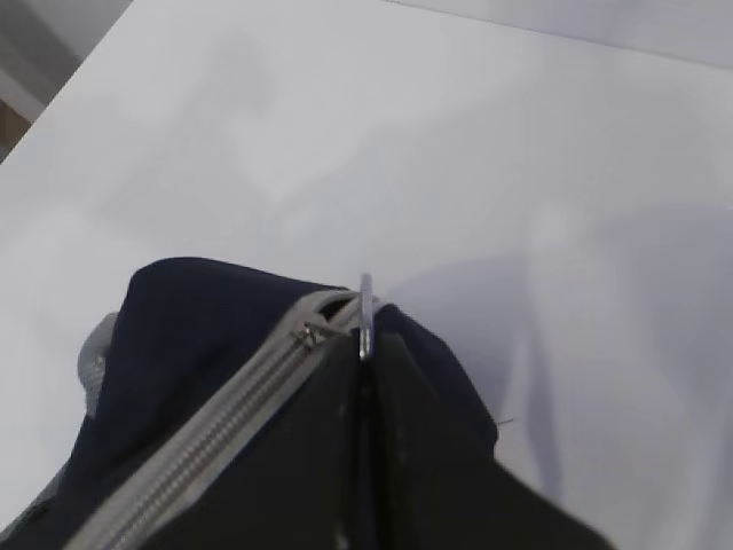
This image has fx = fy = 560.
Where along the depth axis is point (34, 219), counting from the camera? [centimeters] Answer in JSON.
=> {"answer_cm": 48.1}
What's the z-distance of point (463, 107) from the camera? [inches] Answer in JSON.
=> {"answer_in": 16.7}
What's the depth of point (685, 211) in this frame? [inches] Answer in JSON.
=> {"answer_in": 13.8}
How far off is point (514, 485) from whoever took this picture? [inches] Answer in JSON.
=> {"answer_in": 2.7}
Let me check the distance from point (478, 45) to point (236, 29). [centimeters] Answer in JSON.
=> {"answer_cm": 22.4}
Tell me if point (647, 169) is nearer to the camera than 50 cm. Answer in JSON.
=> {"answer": true}
